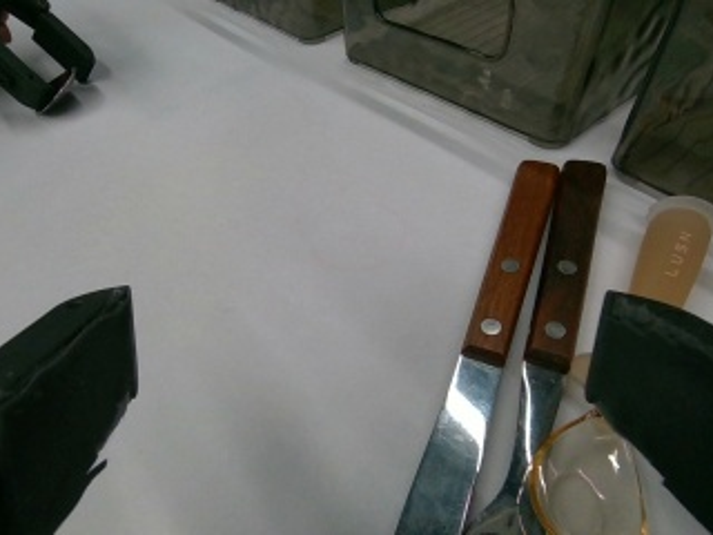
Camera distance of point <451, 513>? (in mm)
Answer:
123
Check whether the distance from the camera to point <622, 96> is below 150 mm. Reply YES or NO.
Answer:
NO
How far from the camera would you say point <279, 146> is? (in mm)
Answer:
243
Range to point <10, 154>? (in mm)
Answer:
260
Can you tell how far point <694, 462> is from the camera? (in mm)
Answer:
75
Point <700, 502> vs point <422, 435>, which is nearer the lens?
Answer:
point <700, 502>
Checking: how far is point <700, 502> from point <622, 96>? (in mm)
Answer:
206
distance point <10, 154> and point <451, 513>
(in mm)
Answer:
291
